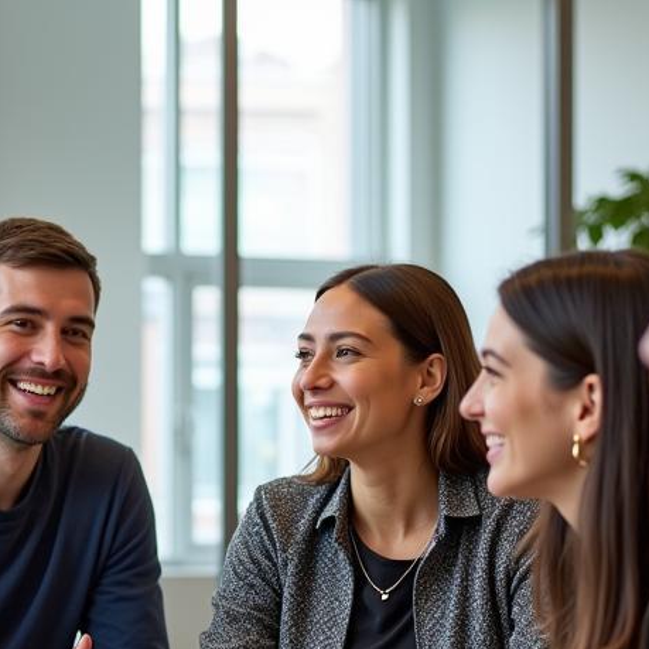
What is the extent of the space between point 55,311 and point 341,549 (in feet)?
2.11

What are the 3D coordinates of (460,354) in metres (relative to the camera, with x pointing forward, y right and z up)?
(2.87, 0.20, -0.04)

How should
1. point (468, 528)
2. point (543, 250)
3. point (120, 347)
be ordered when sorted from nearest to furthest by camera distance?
point (468, 528) → point (543, 250) → point (120, 347)

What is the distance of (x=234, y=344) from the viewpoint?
4861 millimetres

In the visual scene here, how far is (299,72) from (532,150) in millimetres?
1118

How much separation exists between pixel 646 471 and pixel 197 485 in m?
5.32

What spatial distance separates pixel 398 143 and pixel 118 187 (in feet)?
4.31

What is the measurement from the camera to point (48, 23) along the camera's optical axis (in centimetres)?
660

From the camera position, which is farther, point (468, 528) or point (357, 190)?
point (357, 190)

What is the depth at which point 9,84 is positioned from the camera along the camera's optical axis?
6504mm

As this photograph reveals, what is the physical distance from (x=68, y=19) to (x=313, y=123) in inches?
52.0

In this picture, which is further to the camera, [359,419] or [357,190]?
[357,190]

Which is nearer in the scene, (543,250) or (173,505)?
(543,250)

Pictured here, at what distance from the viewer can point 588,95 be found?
21.1 feet

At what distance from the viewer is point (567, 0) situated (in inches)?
203

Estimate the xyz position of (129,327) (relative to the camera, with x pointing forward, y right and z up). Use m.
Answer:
(6.83, -0.69, -0.01)

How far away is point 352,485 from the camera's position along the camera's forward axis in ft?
9.22

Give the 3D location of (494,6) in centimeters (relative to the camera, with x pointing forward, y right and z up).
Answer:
(716, 61, 114)

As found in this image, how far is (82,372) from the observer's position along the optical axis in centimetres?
306

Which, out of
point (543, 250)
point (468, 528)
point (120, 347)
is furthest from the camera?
point (120, 347)

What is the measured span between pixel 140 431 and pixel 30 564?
12.5 feet

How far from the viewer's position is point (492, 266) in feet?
23.6

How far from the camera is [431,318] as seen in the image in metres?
2.87
